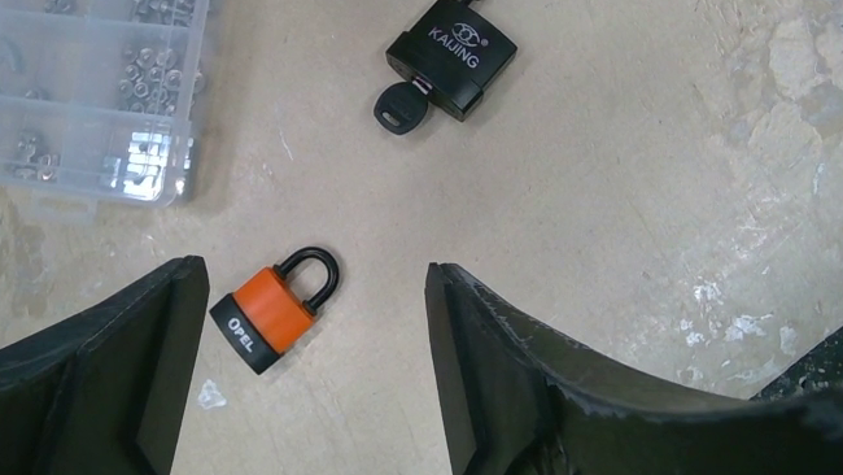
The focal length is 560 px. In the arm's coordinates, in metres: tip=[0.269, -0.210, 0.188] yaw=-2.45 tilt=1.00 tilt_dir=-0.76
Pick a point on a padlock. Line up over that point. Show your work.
Padlock: at (261, 317)
Going straight down, the gripper lands at: (382, 267)
Offset right in the image ≈ -0.064 m
Offset up in the image ≈ -0.027 m
Image right, in the arm's axes = (cos(yaw), sin(yaw)) = (cos(-2.45), sin(-2.45)) = (-0.770, -0.638)
Image up, in the arm's axes = (-sin(yaw), cos(yaw)) = (0.638, -0.770)
Move = offset right × image right + offset up × image up = -0.064 × (-0.770, -0.638) + (-0.027) × (0.638, -0.770) = (0.032, 0.062) m
New position = tip + move = (0.269, -0.210) + (0.032, 0.062) = (0.301, -0.148) m
Length of the move = √(0.032² + 0.062²) = 0.070 m
Already lined up (within 0.02 m)? 0.070 ≥ 0.02, so no
